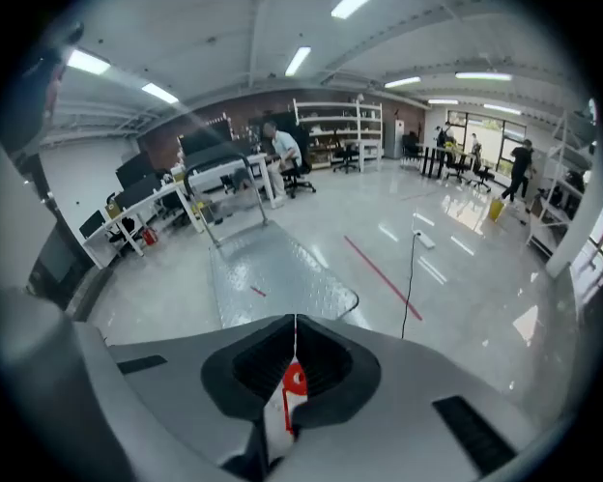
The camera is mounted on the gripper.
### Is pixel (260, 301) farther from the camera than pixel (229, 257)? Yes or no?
no

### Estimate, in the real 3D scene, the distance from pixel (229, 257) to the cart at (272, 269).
Roughly 379 mm in a straight line.

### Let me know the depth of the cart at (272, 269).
About 852 mm.

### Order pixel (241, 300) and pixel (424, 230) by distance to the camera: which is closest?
The closer one is pixel (241, 300).

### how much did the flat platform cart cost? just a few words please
can't tell from a photo

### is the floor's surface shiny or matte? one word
shiny

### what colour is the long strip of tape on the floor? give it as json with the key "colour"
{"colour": "red"}

